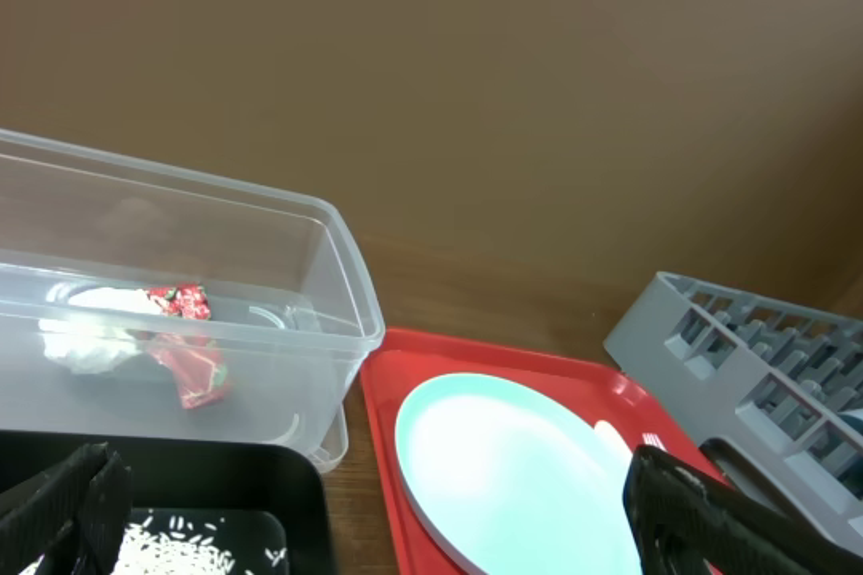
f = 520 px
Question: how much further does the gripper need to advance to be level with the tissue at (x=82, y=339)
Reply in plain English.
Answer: 11.9 centimetres forward.

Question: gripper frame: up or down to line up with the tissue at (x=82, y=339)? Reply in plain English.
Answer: For pointing at the tissue at (x=82, y=339), the required vertical shift in the gripper's own frame is down.

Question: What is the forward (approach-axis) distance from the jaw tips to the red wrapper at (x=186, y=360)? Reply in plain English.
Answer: Roughly 13.1 centimetres ahead of the tips.

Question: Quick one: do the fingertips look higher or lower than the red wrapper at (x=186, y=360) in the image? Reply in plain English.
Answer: In the image, the fingertips appear lower than the red wrapper at (x=186, y=360).

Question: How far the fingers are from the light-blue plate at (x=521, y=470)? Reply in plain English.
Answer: 30.3 centimetres in a straight line.

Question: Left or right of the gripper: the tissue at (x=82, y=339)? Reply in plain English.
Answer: Left!

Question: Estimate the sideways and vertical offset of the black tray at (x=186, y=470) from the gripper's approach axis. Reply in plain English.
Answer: Aligning the claw with the black tray at (x=186, y=470) in the tool frame takes 9.4 centimetres left and 12.0 centimetres down.

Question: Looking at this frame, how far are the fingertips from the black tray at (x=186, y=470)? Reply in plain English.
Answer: It's 19.3 centimetres.

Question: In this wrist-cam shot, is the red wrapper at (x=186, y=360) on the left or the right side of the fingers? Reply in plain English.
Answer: Pretty sure it's left.

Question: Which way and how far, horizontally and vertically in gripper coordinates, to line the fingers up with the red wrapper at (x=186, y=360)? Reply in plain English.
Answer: It's 8.9 centimetres left and 6.4 centimetres down in the gripper's frame.

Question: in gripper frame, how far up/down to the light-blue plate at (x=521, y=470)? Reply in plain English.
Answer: Move the gripper 20.3 centimetres down.

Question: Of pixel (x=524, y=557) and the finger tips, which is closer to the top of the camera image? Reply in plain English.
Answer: The finger tips are closer to the top edge than pixel (x=524, y=557).

